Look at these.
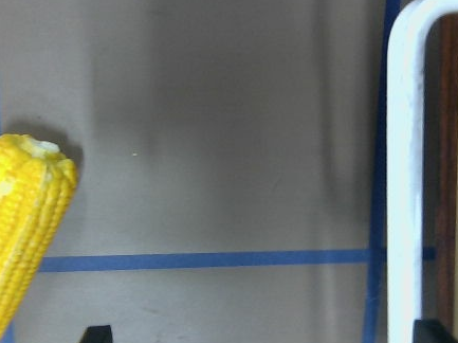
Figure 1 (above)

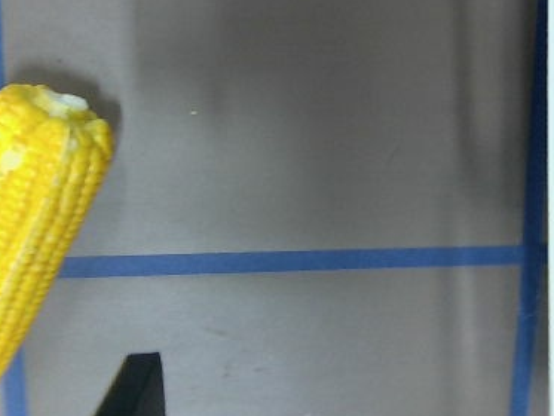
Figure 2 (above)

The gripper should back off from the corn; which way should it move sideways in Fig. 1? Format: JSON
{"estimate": "right"}
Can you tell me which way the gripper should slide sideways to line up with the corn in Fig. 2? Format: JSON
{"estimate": "left"}
